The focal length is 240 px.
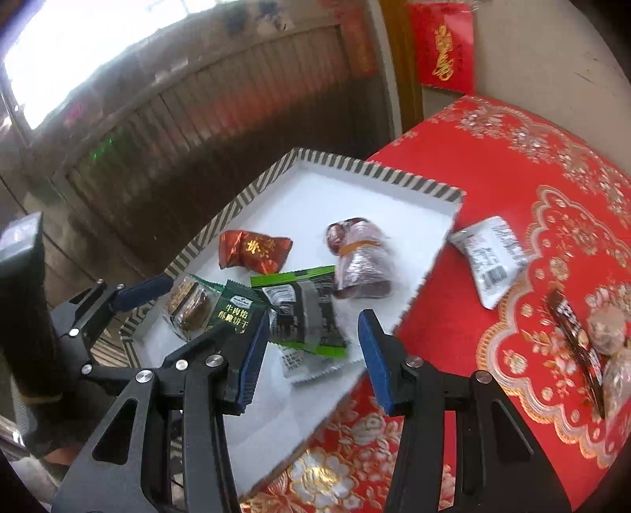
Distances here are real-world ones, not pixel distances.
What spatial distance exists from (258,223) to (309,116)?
30.8 cm

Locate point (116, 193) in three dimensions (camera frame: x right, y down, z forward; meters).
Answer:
(-0.315, -0.104, 0.287)

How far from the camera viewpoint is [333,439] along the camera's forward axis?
138 mm

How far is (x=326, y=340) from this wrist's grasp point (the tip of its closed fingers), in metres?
0.031

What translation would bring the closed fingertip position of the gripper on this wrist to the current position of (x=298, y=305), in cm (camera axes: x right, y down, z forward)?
(-1.0, -0.7, 1.9)

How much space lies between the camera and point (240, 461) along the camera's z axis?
5.42 inches

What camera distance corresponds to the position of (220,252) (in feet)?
0.767

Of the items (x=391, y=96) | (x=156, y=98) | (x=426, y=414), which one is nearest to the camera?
(x=426, y=414)

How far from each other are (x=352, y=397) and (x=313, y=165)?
267 millimetres

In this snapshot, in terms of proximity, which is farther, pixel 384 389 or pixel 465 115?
pixel 465 115

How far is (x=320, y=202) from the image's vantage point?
0.277m

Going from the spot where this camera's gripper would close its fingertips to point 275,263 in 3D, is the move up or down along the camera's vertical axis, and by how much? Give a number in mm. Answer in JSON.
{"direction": "up", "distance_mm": 31}

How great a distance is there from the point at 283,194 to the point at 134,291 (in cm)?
21.3

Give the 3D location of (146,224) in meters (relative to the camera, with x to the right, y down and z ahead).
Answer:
(-0.290, -0.058, 0.349)

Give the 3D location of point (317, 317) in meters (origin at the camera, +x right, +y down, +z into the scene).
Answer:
(0.003, 0.038, 0.150)

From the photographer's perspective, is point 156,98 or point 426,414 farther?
point 156,98

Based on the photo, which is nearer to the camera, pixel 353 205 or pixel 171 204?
pixel 353 205

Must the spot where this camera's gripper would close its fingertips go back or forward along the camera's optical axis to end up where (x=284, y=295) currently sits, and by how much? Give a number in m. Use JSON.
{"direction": "forward", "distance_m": 0.022}

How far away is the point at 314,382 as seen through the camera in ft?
0.546

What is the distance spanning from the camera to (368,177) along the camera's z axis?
25.3 cm

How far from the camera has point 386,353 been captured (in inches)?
3.24

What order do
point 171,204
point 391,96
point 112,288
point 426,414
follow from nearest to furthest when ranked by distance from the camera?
point 426,414 → point 112,288 → point 171,204 → point 391,96

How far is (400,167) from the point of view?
0.929ft

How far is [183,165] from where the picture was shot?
1.141ft

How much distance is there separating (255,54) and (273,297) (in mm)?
415

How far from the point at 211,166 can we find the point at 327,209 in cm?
25.1

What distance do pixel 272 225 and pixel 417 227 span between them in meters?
0.159
